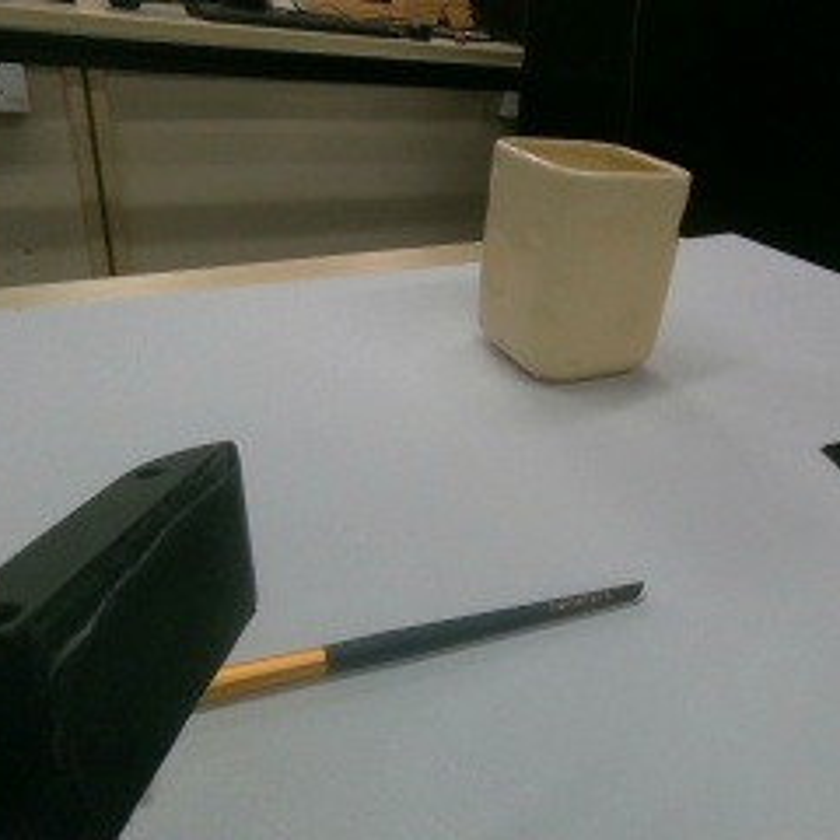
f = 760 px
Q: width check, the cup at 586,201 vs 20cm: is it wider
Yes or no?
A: no
